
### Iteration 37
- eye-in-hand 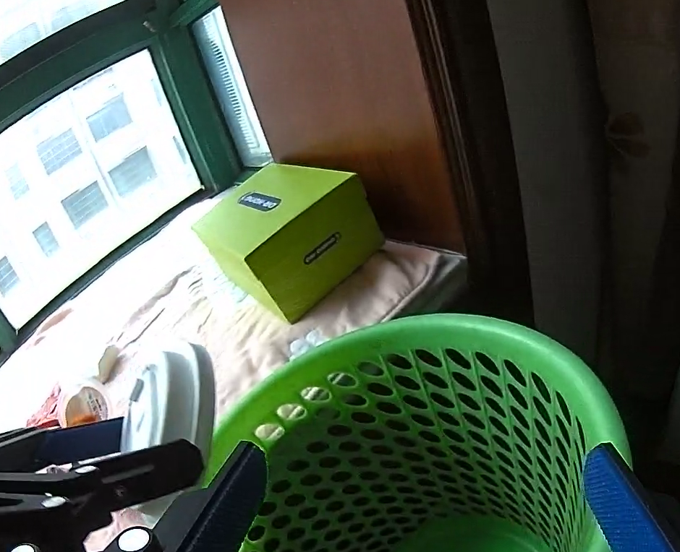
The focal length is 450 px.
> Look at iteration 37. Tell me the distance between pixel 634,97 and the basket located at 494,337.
17.5 inches.
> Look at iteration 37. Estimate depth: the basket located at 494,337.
10.7 inches.

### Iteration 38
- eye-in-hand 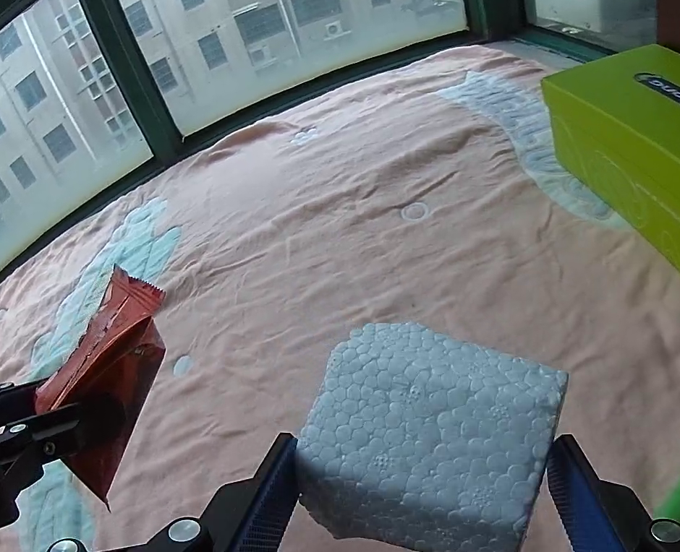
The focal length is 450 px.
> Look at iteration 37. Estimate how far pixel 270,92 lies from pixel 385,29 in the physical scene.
8.5 inches.
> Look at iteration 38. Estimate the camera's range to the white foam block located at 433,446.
3.8 inches.
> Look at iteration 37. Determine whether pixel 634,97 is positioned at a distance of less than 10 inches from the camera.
No.
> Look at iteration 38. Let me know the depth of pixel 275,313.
13.6 inches.
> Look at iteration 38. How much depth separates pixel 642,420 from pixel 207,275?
9.1 inches.
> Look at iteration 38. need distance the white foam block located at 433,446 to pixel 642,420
6.4 inches.
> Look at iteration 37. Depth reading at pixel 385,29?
13.4 inches.
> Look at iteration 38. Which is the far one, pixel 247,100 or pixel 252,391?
Pixel 247,100.
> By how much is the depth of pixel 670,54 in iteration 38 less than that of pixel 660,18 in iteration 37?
3.6 inches.
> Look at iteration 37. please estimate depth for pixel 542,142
17.9 inches.
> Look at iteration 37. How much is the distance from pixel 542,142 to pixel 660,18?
9.5 inches.
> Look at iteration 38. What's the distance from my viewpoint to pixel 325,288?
13.6 inches.
